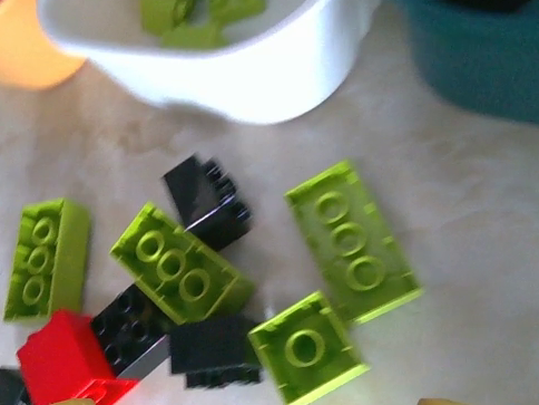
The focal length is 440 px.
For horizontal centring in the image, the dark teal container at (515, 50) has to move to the left.
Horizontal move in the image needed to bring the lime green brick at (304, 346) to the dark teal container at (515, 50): right.
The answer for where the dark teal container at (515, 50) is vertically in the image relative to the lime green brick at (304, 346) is up.
